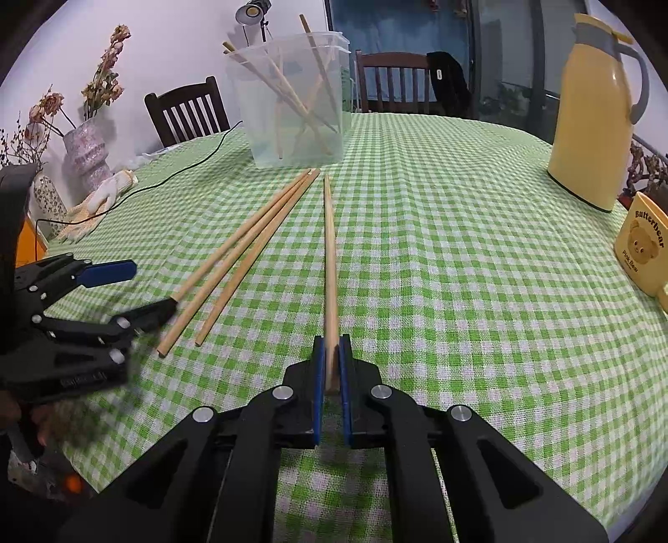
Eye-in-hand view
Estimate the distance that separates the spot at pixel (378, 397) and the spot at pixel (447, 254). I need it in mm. about 132 millimetres
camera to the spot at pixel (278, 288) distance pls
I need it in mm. about 165 millimetres
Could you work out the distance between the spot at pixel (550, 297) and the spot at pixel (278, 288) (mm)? about 191 millimetres
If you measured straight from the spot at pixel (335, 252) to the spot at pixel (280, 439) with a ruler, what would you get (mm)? about 138 millimetres
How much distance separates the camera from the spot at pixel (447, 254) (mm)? about 172 millimetres
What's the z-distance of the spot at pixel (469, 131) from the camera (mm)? about 430 millimetres
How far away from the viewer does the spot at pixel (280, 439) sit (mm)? about 61 millimetres
